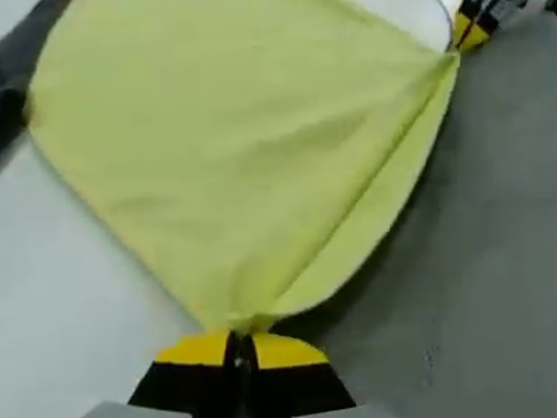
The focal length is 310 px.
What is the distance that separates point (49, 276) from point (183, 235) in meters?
0.080

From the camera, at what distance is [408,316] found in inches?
6.46

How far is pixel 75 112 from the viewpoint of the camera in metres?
0.172

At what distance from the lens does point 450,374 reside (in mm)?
153

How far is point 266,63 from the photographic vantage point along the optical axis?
0.226m

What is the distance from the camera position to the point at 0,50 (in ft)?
0.590

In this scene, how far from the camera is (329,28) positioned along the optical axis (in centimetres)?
27.1

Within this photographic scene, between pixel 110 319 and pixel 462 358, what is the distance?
20.9 cm

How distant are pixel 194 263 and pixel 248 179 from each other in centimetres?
5.7

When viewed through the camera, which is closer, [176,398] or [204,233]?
[176,398]

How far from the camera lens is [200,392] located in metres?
0.070

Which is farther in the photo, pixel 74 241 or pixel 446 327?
pixel 446 327

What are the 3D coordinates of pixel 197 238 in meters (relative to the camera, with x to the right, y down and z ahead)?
(-0.041, 0.015, 0.153)

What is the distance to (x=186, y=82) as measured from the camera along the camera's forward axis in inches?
7.92

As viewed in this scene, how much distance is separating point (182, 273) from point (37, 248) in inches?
3.44

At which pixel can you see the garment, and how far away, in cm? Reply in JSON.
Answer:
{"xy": [226, 134], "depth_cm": 18.7}

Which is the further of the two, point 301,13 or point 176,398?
point 301,13

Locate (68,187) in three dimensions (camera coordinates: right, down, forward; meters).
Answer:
(-0.122, -0.012, 0.152)
